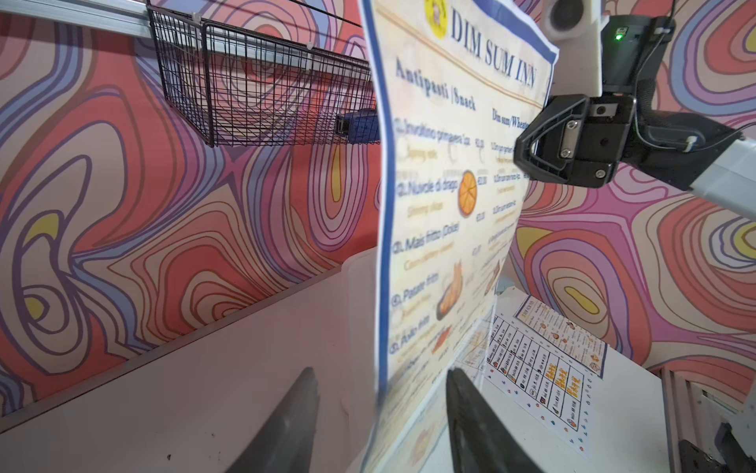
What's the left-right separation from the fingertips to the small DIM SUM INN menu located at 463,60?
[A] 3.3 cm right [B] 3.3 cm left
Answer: A
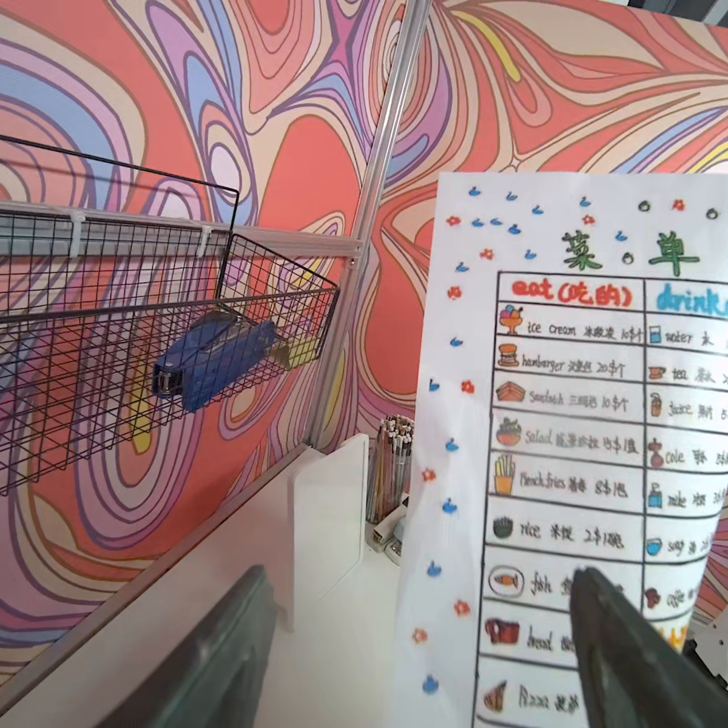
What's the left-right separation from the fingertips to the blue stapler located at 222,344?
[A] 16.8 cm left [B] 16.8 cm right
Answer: A
